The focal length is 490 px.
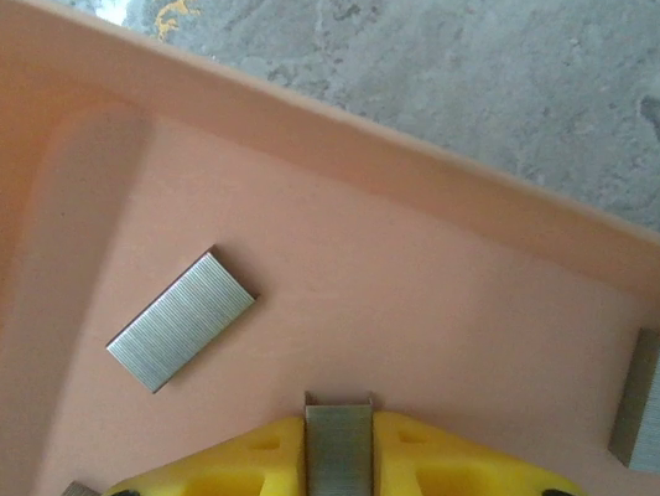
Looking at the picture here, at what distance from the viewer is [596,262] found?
0.09 m

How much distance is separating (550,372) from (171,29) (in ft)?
0.31

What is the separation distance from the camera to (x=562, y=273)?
3.58 inches

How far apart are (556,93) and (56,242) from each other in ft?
0.31

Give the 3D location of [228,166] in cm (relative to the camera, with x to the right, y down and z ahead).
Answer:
(-1.8, -1.5, 8.7)

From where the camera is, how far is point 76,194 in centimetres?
8.8

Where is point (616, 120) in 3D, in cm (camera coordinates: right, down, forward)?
(5.1, -2.3, 8.6)

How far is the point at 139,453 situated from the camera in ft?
0.32

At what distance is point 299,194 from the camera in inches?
3.47

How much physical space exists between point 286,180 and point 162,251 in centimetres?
2.7

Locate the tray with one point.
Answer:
[426, 184]

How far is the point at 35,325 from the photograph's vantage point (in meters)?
0.09

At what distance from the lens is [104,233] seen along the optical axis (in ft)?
0.29

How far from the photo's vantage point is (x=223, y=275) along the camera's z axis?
0.288ft

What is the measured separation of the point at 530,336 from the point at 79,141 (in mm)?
91
